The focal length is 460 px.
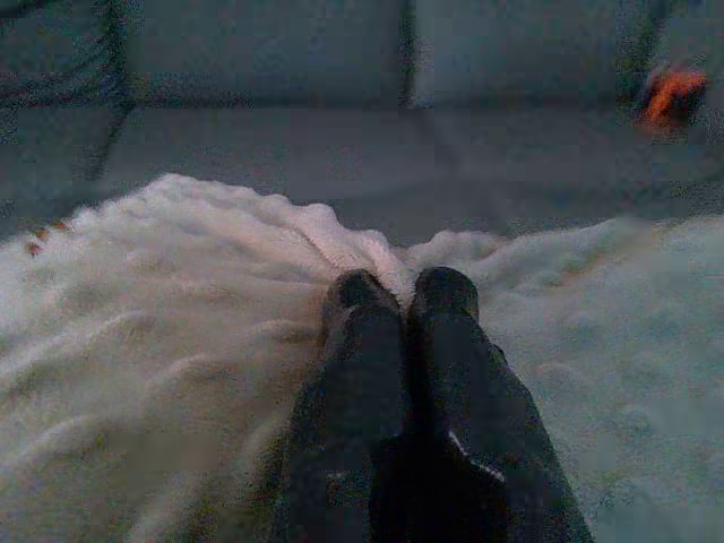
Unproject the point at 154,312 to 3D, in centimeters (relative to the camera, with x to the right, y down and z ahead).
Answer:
(-4.3, 0.8, 9.2)

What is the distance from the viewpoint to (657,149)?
0.865 meters

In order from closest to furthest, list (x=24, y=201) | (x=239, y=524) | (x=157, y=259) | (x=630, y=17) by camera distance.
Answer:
1. (x=239, y=524)
2. (x=157, y=259)
3. (x=24, y=201)
4. (x=630, y=17)

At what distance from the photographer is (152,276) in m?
0.105

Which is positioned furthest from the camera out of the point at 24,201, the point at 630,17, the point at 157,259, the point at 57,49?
the point at 630,17

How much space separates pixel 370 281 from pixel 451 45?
932mm

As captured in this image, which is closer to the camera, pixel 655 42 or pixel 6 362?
pixel 6 362

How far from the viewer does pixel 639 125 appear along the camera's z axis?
0.935 m

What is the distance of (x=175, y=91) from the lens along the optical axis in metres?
0.848

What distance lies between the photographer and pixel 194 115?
2.625 feet

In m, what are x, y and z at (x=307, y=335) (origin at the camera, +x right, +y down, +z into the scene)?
(-0.013, 0.013, 0.097)

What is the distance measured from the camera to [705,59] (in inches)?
36.80

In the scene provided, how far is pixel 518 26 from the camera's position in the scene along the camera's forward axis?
2.948 feet

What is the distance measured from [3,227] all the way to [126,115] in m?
0.330

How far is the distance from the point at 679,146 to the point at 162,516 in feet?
3.511

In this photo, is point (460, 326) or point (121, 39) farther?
point (121, 39)

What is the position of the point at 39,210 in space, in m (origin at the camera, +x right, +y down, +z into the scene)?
(-0.405, -0.076, 0.566)

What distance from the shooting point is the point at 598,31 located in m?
0.945

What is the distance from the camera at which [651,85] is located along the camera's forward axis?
3.111 ft

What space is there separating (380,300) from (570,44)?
1.061m

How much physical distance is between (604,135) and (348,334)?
3.182 ft

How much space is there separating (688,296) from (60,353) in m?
0.134

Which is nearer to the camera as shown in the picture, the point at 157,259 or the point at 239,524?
the point at 239,524
